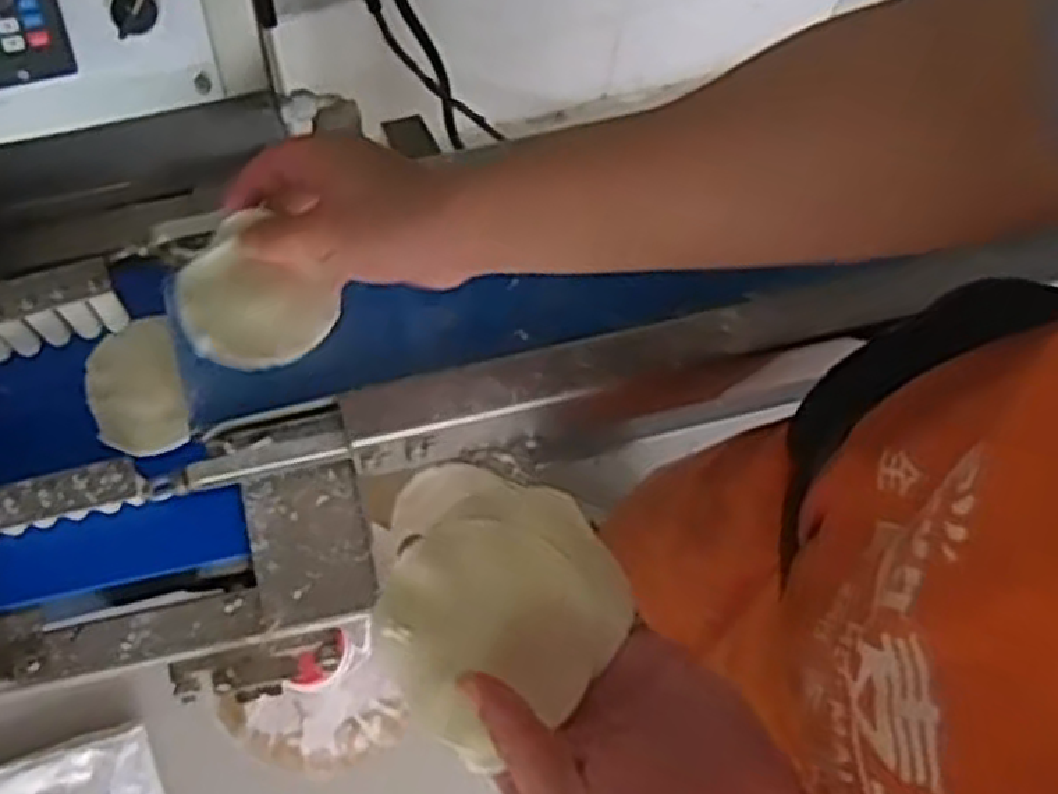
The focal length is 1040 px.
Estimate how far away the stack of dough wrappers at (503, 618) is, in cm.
41.8
